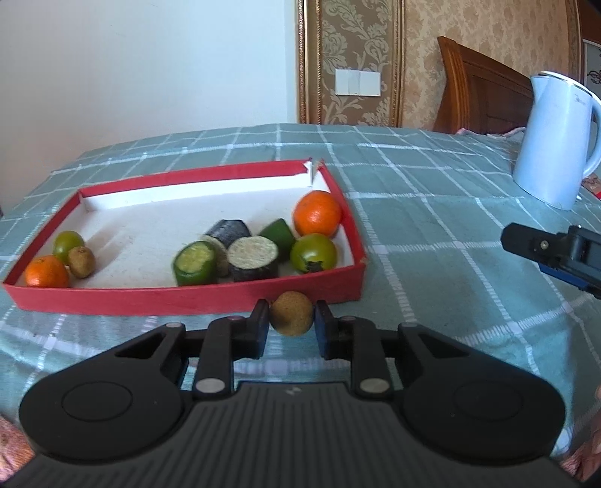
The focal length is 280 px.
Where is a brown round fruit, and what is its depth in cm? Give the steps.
Location: (291, 315)
Edges: (291, 291), (291, 336)
Apparent size = 336 - 291 = 45 px
Physical size ≈ 2.3 cm
Depth = focal length · physical size / apparent size = 280 · 2.3 / 45 = 14.3 cm
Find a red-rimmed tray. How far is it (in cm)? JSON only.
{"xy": [134, 222], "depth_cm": 27.8}
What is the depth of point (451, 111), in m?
0.921
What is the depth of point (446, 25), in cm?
80.8
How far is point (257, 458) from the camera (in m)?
0.039
